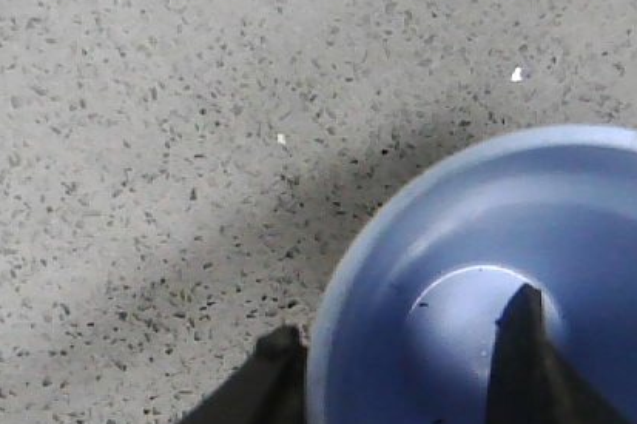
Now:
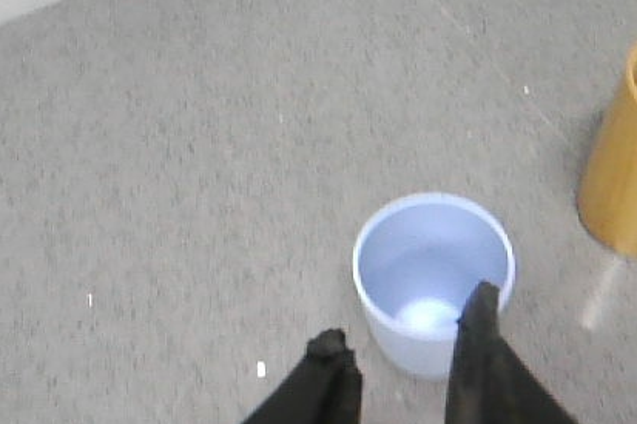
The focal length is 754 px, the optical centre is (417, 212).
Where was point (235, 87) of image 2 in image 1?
out of view
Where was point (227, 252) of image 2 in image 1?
[24, 131]
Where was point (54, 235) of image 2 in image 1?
out of view
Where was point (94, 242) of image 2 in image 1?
out of view
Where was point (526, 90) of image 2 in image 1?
out of view
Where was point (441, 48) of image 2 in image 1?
out of view
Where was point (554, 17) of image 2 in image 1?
out of view
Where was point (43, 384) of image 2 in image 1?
out of view
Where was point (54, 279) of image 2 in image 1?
out of view
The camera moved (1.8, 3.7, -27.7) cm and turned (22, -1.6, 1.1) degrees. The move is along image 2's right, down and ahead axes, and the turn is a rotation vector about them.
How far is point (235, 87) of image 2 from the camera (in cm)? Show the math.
Match in image 1: out of view, so can't triangulate
Depth ≈ 55.9 cm
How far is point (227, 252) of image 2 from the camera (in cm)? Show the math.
Match in image 1: (24, 131)
Lens distortion: small
With the camera's turn undone = (24, 131) rotated by (-22, 1.6, -1.1) degrees = (39, 433)
Shift in x = 39 - 227 = -188 px
Pixels from centre = 39 - 417 = -378 px
Depth = (focal length * move right - pixels from centre * move ahead) / shift = (754 * 1.8 - (-378) * (-27.7)) / (-188) = (1357.2 - 10470.6) / (-188) = -9113.4 / (-188) = 48.5 cm
